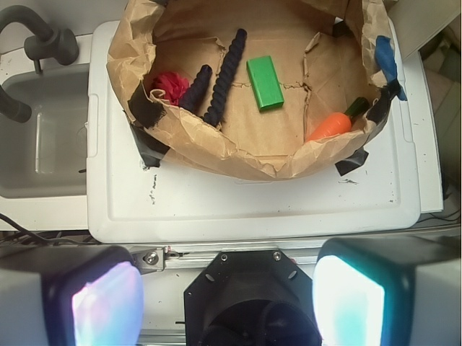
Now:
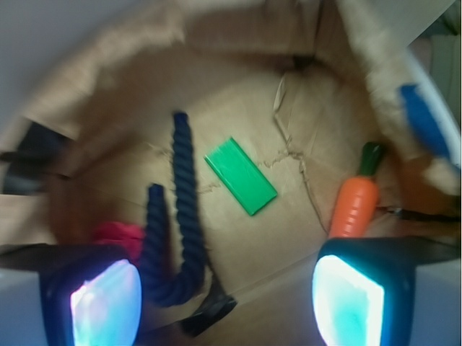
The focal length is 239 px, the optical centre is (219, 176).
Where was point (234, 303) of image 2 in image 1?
hidden
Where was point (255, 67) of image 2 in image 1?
[305, 23]
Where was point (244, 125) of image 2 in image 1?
[281, 56]
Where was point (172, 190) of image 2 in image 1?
[217, 74]
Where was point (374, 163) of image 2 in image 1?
[357, 110]
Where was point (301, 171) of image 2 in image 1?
[305, 100]
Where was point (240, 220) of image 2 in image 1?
[252, 112]
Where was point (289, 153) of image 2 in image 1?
[302, 84]
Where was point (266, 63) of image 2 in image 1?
[313, 23]
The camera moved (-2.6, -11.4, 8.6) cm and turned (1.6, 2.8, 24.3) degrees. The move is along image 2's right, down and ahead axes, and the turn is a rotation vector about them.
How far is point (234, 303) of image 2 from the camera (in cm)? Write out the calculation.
Match in image 1: hidden, so can't triangulate
Depth by eye ~ 19.5 cm
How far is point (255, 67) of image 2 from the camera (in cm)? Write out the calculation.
Match in image 1: (305, 23)
Lens distortion: too large to triangulate
Depth by eye ~ 21.7 cm
